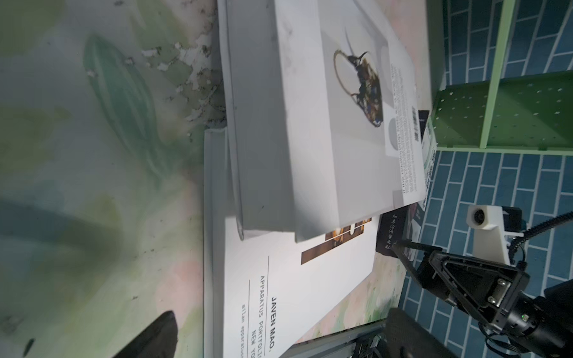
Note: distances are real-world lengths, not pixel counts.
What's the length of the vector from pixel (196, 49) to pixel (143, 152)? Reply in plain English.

The vector from pixel (196, 49) to pixel (143, 152) has a length of 6.3 cm.

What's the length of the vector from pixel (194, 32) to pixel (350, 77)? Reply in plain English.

The vector from pixel (194, 32) to pixel (350, 77) has a length of 9.8 cm.

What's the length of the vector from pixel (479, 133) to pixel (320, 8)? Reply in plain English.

The vector from pixel (479, 133) to pixel (320, 8) has a length of 60.5 cm.

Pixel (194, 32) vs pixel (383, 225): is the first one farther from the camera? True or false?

False.

